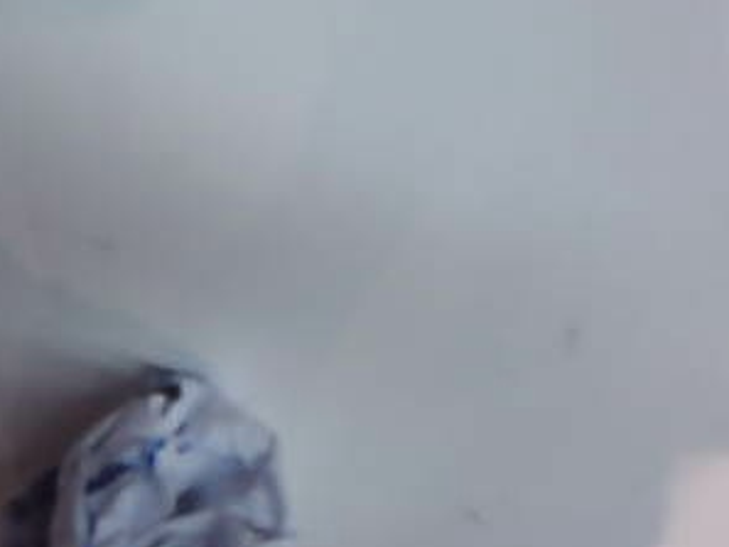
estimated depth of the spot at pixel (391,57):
10.3 cm
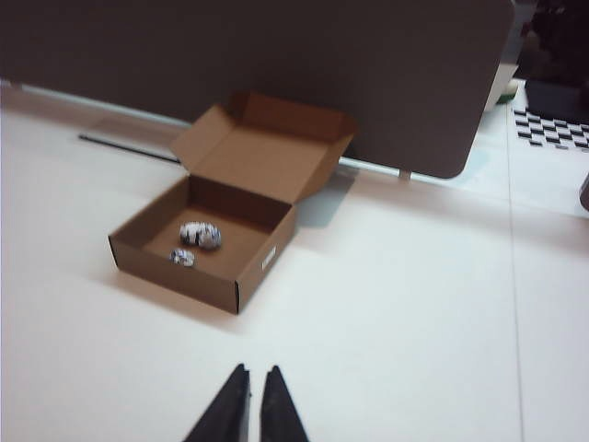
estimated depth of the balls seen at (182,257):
60.1 cm
